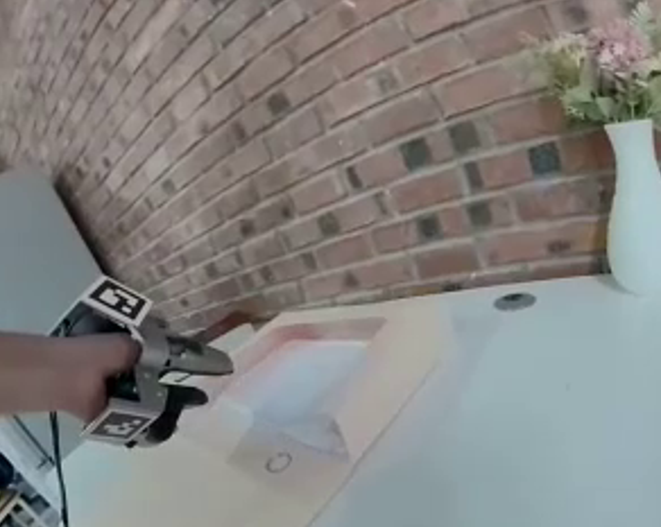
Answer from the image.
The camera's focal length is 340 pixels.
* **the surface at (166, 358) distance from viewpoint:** 305 mm
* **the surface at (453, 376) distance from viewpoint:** 390 mm
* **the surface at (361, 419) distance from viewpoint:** 318 mm
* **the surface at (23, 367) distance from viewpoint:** 183 mm
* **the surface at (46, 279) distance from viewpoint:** 873 mm
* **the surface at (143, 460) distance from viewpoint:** 415 mm
